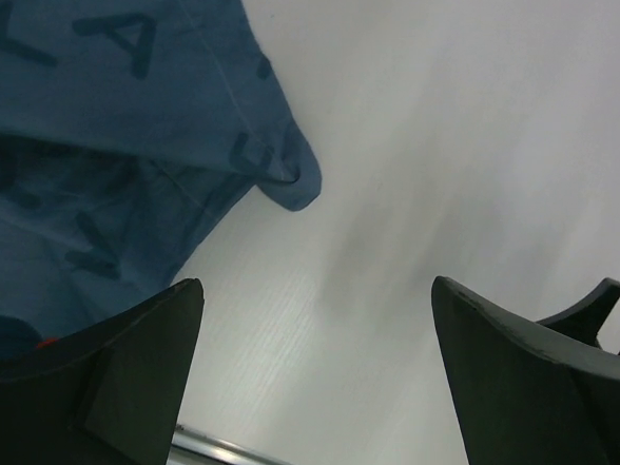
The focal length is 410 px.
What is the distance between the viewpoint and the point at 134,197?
304mm

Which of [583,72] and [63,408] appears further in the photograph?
[583,72]

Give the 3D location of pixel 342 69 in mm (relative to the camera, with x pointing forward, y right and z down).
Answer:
(373, 29, -149)

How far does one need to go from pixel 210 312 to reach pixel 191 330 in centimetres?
22.1

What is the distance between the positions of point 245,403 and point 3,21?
1.067 ft

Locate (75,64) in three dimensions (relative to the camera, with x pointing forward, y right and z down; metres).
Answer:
(0.249, -0.143, -0.102)

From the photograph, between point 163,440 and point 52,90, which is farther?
point 52,90

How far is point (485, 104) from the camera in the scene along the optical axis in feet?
1.432

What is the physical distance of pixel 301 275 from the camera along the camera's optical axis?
0.375 m

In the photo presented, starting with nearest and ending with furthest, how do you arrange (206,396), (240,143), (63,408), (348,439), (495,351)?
(63,408)
(495,351)
(240,143)
(206,396)
(348,439)

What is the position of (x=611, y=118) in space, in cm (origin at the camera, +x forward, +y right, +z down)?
(51.3, 38.1, -14.4)

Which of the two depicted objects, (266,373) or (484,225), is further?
(484,225)

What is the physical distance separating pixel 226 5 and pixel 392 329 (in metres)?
0.331

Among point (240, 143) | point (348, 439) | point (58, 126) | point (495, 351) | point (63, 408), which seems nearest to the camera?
point (63, 408)

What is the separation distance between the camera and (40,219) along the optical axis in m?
0.241

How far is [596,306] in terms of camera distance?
12.68 inches

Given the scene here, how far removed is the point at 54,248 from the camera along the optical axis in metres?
0.258

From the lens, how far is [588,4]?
485mm

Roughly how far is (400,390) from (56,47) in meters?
0.412

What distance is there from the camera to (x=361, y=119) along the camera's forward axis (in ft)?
1.259

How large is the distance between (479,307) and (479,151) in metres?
0.371

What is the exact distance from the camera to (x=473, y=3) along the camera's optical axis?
1.383ft

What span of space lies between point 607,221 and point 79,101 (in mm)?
597
